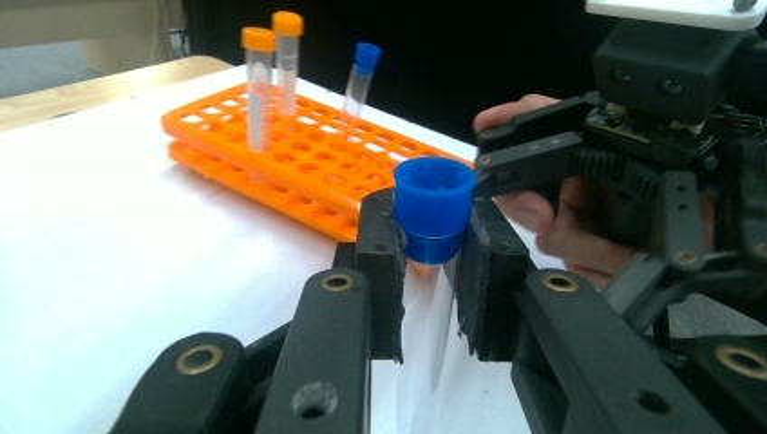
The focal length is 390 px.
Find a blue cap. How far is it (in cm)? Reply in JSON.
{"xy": [427, 205], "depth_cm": 8.8}
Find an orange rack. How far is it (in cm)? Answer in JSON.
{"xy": [328, 160], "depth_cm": 31.4}
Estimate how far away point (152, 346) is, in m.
0.213
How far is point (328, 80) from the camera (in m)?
1.254
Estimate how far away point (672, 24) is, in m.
0.141
